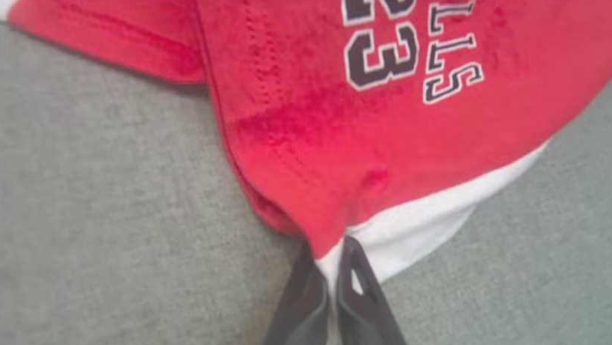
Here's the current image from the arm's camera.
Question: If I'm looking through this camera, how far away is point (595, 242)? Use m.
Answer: I'd say 0.136 metres.

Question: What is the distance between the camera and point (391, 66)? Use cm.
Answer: 12.2 centimetres from the camera.

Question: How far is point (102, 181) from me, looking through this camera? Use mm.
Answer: I'd estimate 102 millimetres.

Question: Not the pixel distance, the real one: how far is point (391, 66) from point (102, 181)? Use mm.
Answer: Around 91 millimetres.

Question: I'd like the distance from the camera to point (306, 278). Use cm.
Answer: It's about 8.3 centimetres away.

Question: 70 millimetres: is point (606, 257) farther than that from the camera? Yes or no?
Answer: Yes

